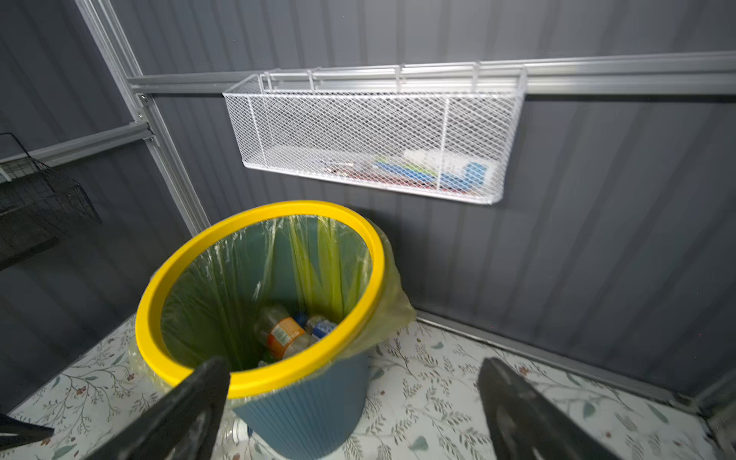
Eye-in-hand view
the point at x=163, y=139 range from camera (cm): 69.3
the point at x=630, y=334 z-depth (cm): 42.5
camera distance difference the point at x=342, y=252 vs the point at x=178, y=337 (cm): 12.3
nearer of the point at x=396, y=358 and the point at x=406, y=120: point at x=406, y=120
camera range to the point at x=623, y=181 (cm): 32.6
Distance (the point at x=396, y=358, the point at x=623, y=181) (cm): 43.6
